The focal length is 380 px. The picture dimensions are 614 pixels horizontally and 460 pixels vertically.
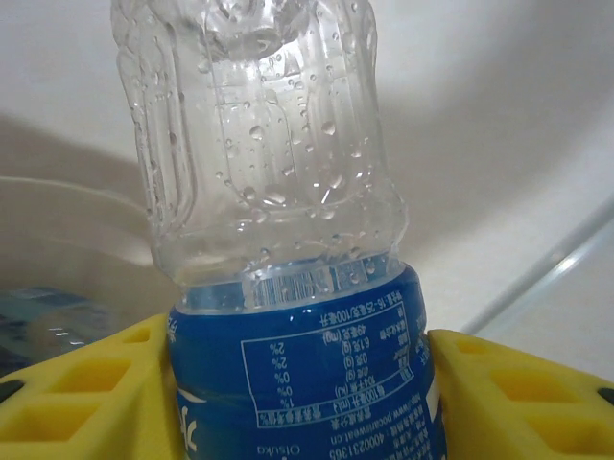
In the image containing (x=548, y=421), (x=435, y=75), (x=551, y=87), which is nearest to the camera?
(x=548, y=421)

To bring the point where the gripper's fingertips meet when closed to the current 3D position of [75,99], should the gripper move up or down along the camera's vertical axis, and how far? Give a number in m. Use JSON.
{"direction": "up", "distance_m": 0.129}

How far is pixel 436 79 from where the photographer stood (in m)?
0.370

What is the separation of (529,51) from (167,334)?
1.474 feet

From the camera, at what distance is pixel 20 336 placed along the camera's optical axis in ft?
0.823

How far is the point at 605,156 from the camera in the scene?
1.850 feet

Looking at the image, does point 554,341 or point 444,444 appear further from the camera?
point 554,341

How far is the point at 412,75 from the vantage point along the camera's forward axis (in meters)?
0.359

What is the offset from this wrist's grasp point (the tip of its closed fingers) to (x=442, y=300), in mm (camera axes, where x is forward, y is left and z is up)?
(622, -261, -108)

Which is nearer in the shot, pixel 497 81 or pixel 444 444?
pixel 444 444

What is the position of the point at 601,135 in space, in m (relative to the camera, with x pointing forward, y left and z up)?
(0.523, -0.416, 0.131)

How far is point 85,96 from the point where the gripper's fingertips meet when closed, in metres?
0.288

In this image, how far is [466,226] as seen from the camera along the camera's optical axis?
0.568 m

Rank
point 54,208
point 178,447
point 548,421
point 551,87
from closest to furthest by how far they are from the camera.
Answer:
1. point 548,421
2. point 178,447
3. point 54,208
4. point 551,87

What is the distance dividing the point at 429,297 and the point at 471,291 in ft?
0.352

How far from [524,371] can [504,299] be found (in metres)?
0.828

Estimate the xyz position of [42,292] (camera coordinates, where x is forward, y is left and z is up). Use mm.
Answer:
(299, 212, -52)

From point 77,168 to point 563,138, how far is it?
57.7cm

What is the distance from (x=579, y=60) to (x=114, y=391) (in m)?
0.533

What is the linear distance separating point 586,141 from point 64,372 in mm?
647

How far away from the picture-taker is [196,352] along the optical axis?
0.223ft

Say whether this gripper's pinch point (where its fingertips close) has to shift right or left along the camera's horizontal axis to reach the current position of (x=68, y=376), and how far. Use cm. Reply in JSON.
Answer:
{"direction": "left", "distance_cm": 4.5}

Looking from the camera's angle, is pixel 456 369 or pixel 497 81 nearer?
pixel 456 369

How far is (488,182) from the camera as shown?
0.511m

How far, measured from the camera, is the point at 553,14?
36.3cm

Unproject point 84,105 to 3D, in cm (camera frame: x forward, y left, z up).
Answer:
(29.1, 17.3, 9.6)

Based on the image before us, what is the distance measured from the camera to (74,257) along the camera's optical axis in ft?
1.061
